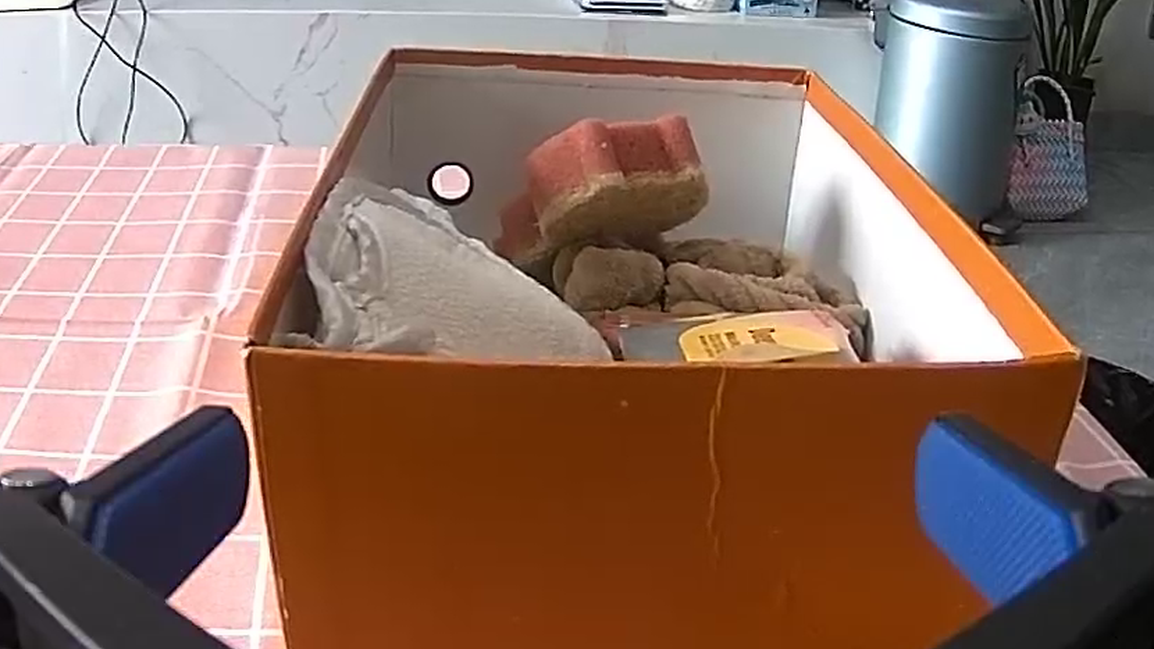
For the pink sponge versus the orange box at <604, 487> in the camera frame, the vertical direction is up.
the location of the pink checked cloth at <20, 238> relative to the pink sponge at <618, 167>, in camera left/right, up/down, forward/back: 326 mm left, 39 mm down and 111 mm forward
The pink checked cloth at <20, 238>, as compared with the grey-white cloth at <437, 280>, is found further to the left in the image.
